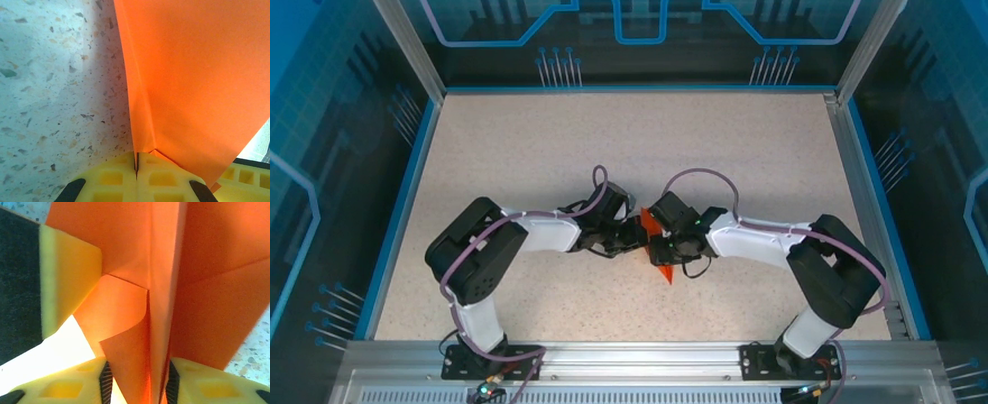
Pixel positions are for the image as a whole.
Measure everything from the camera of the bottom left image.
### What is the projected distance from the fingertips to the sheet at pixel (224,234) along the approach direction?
1.9 cm in the pointing direction.

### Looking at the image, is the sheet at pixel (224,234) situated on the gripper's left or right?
Should be right.

